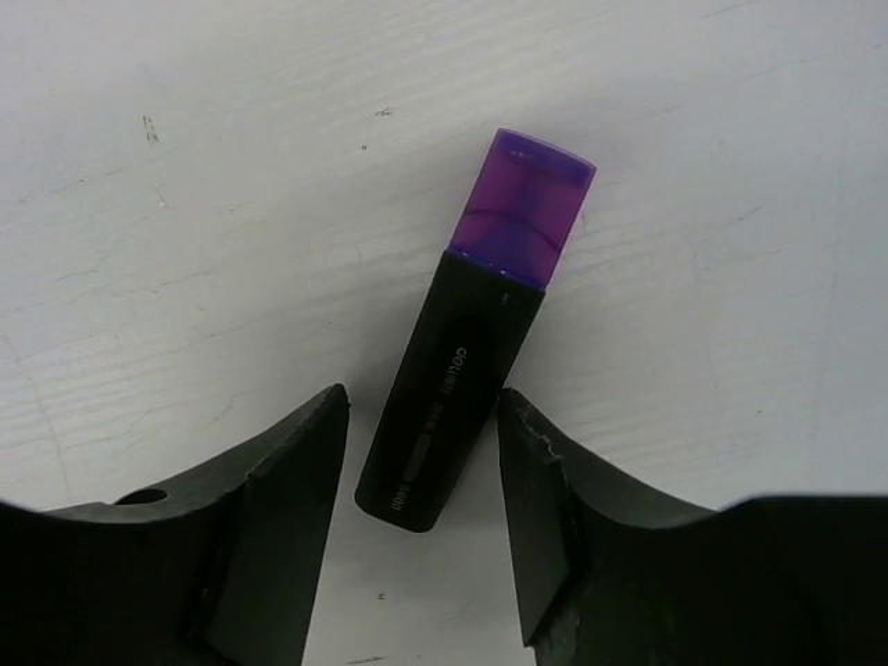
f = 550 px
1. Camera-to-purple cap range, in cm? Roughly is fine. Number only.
13
